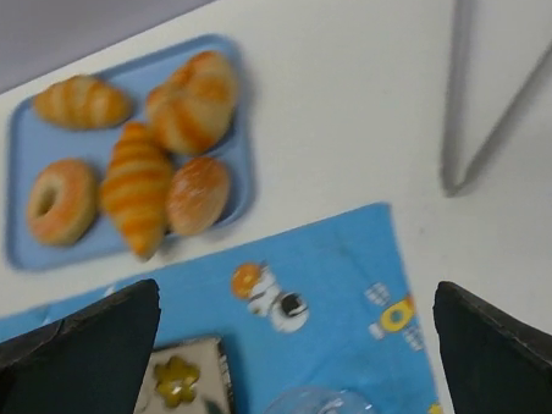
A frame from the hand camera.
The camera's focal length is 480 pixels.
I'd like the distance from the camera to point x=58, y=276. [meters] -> 0.538 m
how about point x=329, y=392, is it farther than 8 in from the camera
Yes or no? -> yes
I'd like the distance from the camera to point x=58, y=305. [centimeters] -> 52.8 cm
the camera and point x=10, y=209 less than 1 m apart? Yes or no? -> yes
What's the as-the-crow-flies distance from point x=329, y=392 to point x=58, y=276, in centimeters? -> 32.6 cm
